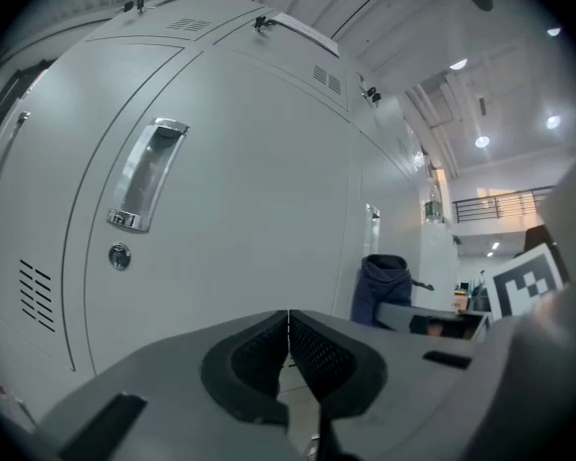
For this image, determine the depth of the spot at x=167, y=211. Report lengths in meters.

0.105 meters

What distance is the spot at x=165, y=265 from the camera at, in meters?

0.101 meters

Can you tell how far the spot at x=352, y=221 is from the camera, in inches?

8.0 inches

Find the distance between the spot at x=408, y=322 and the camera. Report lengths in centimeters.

11.0 centimeters

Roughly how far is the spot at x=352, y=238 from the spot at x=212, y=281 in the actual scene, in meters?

0.178 meters

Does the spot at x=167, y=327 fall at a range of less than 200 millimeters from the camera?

Yes

